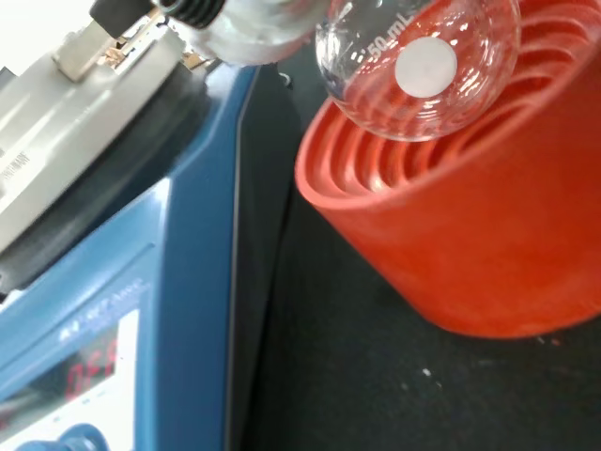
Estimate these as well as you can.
**Question:** Depth to pixel (238,349), please. (in cm) Tell me briefly.
**Answer:** The depth at pixel (238,349) is 17.4cm.

**Question:** Compute the depth of pixel (410,229) in camera coordinates. (in cm) Tell me briefly.
**Answer:** The camera is separated from pixel (410,229) by 12.0cm.

**Question:** Camera-wise, pixel (584,269) or pixel (175,357), which is closer? Use a full sentence.
**Answer:** Between pixel (175,357) and pixel (584,269), the nearer to the camera turns out to be pixel (584,269).

**Question:** How far off is pixel (149,433) from pixel (175,357)? (in cm) Tell me briefly.
**Answer:** From pixel (175,357) to pixel (149,433) it is 2.1cm.

**Question:** Identify whichever of pixel (515,164) and pixel (149,433) lies farther from the camera. Use a full sentence.
**Answer:** Between pixel (515,164) and pixel (149,433), the more distant from the lens is pixel (149,433).

**Question:** Can you estimate how far pixel (410,229) is from pixel (502,254)? (in cm) Use a full sentence.
**Answer:** The vector from pixel (502,254) to pixel (410,229) has a length of 1.9cm.

